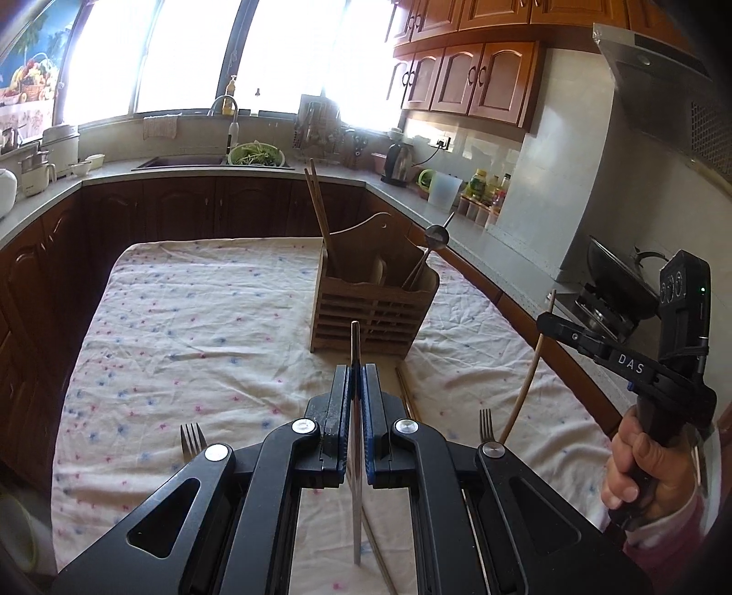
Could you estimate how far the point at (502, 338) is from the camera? 50.5 cm.
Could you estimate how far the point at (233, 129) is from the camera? 127.0 cm.
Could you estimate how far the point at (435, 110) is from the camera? 117.7 cm.
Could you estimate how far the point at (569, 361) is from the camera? 46.7 cm.
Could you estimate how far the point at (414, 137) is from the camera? 180.0 cm.
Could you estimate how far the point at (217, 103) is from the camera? 124.7 cm.
